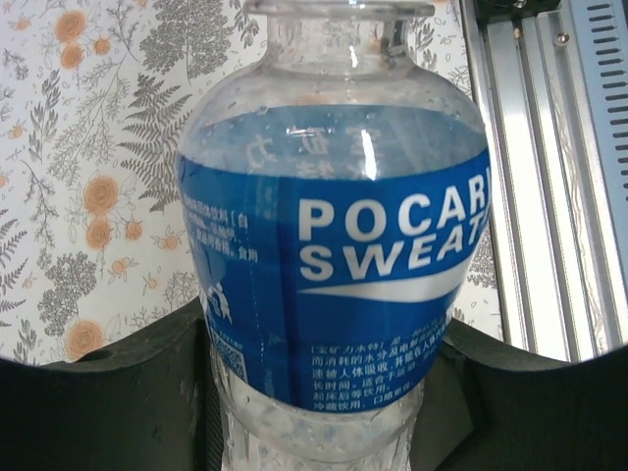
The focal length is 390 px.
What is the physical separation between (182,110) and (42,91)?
0.588ft

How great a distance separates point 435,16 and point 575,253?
0.821ft

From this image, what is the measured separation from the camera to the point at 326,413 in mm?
72

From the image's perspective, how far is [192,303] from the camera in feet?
0.36

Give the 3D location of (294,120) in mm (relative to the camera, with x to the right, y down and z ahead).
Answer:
(-2, -19, 62)

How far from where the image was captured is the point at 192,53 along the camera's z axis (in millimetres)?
405

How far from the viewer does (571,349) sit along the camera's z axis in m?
0.30

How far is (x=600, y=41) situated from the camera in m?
0.34

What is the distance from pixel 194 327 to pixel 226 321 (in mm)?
27

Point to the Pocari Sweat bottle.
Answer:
(334,245)

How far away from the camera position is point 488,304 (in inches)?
12.27

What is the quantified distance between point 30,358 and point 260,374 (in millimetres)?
417

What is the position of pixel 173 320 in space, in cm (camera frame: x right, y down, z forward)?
(-3.4, 2.1, 9.5)

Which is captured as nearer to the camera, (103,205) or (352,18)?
(352,18)

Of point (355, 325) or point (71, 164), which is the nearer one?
point (355, 325)

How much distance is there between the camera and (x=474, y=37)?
35.4cm

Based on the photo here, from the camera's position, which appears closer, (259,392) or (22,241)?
(259,392)

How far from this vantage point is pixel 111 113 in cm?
41.0
